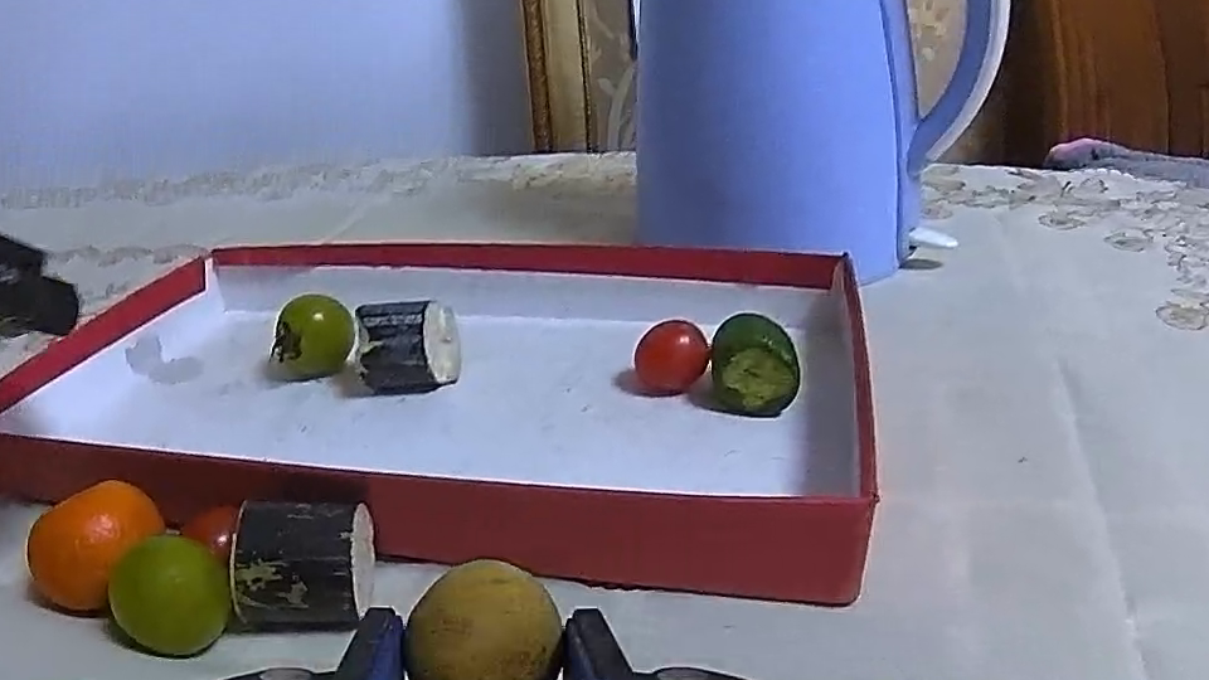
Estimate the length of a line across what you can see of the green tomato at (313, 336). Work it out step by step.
Real size ≈ 3.6 cm
Endpoints: (306, 378), (322, 294)
Size in pixels = √((322 − 306)² + (378 − 294)²) = 86 px
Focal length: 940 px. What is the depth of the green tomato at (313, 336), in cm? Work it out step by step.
Distance from the camera = focal length × real size ÷ size in pixels = 940 × 3.6 ÷ 86 = 39.3 cm
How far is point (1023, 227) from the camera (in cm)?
50.1
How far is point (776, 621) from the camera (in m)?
0.234
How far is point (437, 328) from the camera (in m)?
0.368
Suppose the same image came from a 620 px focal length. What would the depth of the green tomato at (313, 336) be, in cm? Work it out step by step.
Distance from the camera = focal length × real size ÷ size in pixels = 620 × 3.6 ÷ 86 = 26.0 cm
